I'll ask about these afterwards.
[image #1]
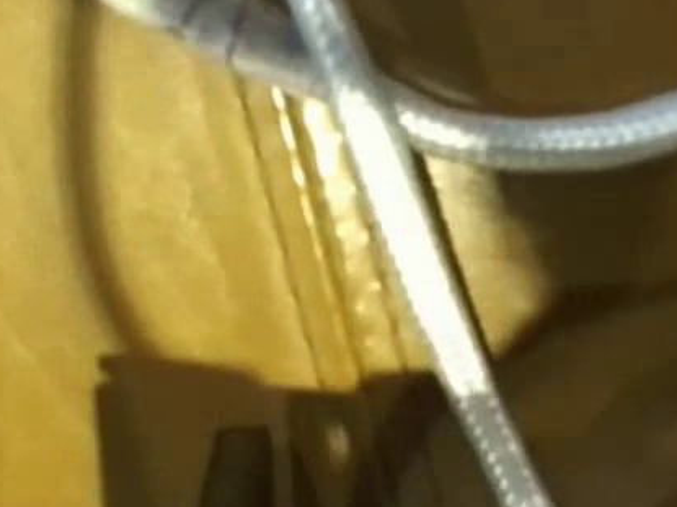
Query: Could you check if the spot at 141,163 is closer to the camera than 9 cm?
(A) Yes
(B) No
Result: (B) No
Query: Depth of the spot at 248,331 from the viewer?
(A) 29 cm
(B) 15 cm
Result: (B) 15 cm
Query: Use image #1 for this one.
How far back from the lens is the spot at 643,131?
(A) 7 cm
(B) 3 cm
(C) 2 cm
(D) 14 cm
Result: (D) 14 cm
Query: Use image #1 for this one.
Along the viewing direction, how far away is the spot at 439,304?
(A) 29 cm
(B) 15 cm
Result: (B) 15 cm
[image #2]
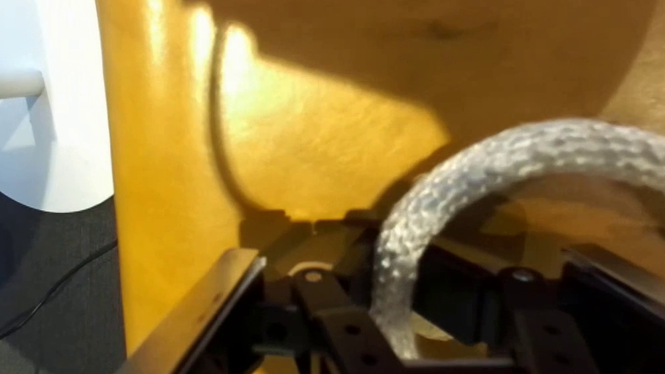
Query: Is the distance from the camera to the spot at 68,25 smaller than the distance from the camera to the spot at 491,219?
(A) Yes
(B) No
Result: (B) No
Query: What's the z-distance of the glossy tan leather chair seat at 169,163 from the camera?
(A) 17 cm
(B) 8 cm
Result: (A) 17 cm
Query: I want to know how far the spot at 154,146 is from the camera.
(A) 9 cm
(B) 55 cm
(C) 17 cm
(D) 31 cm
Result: (C) 17 cm
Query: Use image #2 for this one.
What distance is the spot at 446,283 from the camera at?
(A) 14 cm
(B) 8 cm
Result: (A) 14 cm
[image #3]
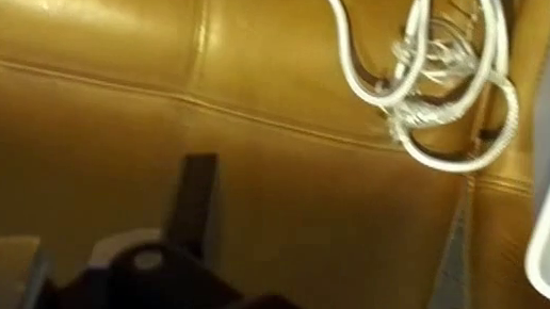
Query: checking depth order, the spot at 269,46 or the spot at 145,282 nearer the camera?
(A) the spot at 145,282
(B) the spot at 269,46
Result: (A) the spot at 145,282
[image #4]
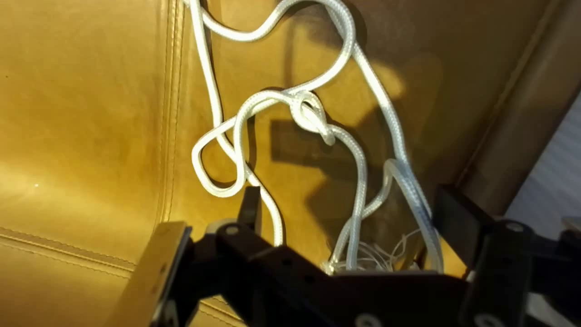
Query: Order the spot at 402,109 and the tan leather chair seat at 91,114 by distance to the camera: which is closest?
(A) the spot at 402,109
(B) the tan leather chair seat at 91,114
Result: (A) the spot at 402,109
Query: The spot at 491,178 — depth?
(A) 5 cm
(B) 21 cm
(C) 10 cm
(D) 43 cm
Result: (B) 21 cm
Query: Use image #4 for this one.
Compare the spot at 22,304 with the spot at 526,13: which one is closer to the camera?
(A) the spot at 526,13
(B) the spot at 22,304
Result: (A) the spot at 526,13
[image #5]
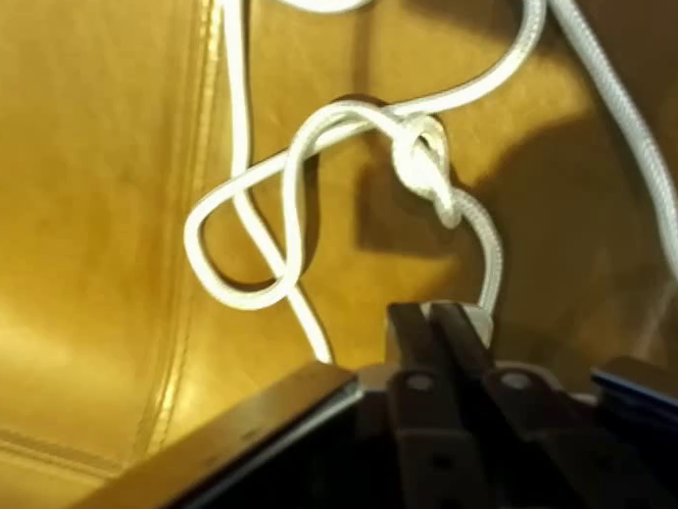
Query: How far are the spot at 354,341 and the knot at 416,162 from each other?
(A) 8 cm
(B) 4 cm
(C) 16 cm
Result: (A) 8 cm
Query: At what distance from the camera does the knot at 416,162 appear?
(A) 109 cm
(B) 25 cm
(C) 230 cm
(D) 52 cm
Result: (B) 25 cm
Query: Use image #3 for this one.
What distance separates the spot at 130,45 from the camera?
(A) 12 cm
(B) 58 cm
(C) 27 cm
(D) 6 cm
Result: (B) 58 cm
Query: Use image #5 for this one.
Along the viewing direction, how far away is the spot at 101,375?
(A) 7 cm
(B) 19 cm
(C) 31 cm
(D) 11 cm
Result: (C) 31 cm
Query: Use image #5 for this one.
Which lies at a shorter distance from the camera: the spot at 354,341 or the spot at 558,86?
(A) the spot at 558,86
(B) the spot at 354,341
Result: (A) the spot at 558,86
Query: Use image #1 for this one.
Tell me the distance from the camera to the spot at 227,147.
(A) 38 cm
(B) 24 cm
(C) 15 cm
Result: (C) 15 cm
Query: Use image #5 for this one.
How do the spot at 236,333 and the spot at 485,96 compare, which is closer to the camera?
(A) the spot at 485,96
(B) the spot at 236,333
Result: (A) the spot at 485,96
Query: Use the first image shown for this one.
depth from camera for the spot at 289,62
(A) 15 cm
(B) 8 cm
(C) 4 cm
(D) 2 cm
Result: (A) 15 cm
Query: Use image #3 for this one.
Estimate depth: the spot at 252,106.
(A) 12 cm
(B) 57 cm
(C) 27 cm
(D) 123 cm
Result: (B) 57 cm
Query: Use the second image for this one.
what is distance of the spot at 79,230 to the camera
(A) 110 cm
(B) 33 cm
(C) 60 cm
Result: (A) 110 cm
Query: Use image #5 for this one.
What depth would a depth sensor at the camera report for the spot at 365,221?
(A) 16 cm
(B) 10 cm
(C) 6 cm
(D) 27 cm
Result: (D) 27 cm
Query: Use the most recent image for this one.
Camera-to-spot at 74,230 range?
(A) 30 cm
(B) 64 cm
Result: (A) 30 cm
